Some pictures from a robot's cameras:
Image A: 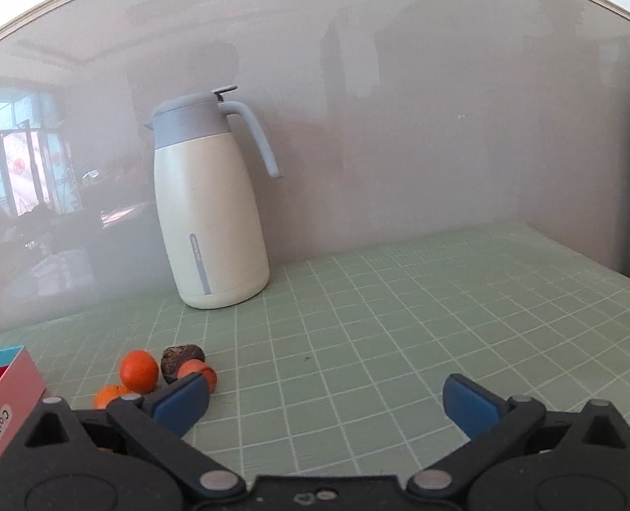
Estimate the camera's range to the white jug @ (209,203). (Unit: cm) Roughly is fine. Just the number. 41
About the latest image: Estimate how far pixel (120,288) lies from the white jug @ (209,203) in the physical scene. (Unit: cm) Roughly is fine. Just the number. 26
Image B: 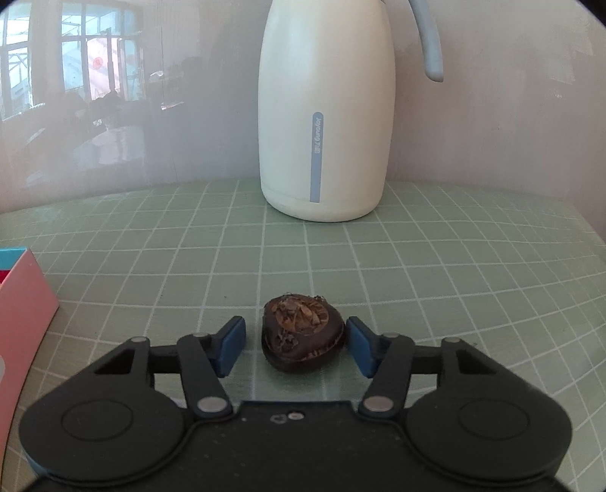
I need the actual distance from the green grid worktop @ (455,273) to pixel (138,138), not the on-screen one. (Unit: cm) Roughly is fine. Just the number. 40
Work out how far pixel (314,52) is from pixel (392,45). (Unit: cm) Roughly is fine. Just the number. 8
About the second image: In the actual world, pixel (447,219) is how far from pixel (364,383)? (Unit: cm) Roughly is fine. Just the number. 21
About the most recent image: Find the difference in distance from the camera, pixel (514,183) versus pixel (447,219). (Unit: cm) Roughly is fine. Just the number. 8
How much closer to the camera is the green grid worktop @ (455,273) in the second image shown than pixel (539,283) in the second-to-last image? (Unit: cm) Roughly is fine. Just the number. 17
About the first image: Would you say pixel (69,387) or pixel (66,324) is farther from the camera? pixel (66,324)
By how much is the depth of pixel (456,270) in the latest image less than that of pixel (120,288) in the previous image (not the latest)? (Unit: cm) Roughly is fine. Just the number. 33
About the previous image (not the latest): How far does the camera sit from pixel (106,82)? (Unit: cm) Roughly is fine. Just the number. 44
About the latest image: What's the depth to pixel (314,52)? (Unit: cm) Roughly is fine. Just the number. 17
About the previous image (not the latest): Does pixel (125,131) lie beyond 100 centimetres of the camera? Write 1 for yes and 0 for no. 0
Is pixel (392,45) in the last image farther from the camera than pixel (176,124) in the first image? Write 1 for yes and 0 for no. 0
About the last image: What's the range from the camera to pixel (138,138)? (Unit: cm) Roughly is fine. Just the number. 32
